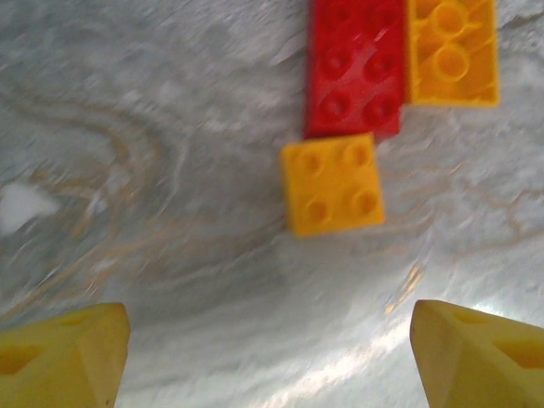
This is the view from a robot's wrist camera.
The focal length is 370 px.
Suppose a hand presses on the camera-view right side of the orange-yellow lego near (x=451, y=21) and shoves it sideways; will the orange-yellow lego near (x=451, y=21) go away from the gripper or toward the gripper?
toward the gripper

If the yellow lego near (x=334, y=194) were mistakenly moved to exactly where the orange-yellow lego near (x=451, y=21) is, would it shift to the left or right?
right

